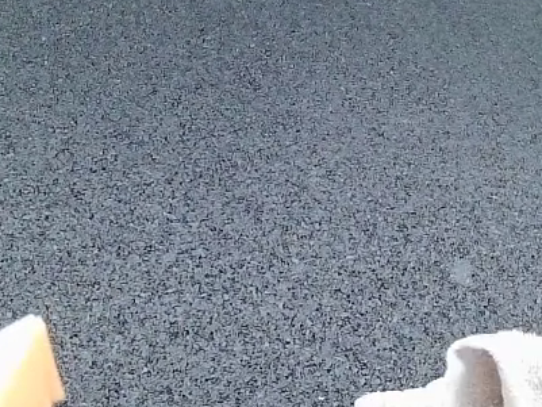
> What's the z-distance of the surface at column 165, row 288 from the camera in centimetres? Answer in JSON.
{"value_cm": 32.8}
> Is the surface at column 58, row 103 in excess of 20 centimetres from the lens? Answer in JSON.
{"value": true}
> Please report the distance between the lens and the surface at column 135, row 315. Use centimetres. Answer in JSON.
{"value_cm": 31.8}
